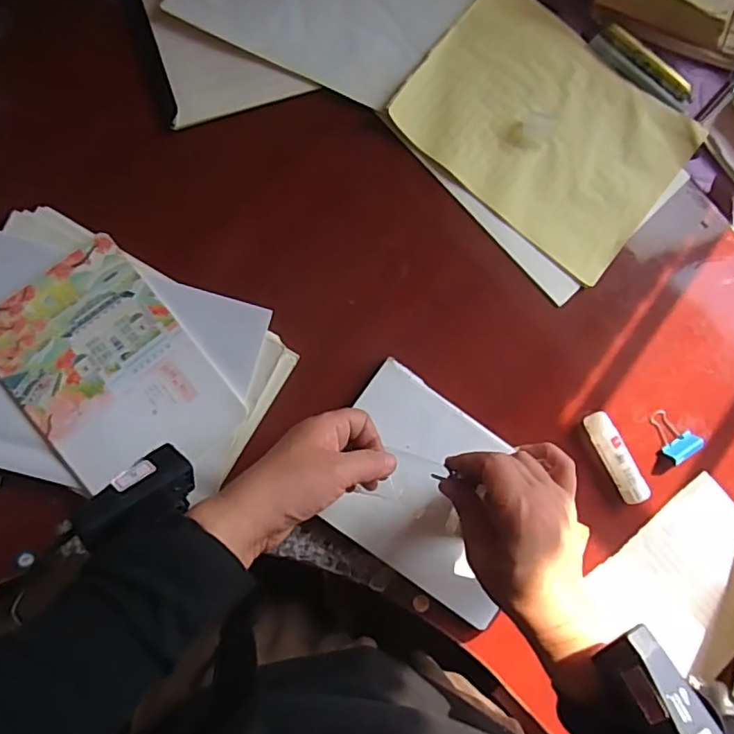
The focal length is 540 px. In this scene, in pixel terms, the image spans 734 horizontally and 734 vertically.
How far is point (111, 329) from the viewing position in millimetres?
465

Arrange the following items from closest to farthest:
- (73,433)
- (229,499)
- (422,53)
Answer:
1. (229,499)
2. (73,433)
3. (422,53)

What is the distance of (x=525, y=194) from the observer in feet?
1.661

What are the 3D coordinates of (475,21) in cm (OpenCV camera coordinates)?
(10.4, -33.1, 50.4)

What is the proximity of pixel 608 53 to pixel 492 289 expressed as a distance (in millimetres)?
259

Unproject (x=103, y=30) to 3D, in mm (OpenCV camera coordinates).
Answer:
(-239, -306, 487)

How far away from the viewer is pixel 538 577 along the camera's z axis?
0.340 meters

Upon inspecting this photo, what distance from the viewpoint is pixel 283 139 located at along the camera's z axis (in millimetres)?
492

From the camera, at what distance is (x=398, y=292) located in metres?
0.501

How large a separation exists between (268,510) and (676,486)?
15.49 inches

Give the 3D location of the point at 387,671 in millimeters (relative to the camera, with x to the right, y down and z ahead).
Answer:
(15, 225, 409)

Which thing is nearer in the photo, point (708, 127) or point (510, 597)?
point (510, 597)

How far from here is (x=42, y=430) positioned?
452 millimetres

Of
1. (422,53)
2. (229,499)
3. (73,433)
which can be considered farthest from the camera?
(422,53)

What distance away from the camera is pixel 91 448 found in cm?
45.3

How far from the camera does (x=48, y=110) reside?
0.487m

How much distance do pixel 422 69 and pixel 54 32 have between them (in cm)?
33.6

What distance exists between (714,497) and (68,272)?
2.030 ft

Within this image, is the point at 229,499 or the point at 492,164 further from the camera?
the point at 492,164

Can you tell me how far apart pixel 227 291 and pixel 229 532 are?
0.782 ft

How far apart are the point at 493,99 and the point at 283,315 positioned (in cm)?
28.6

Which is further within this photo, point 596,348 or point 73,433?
point 596,348

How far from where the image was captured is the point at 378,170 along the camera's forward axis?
0.495 meters
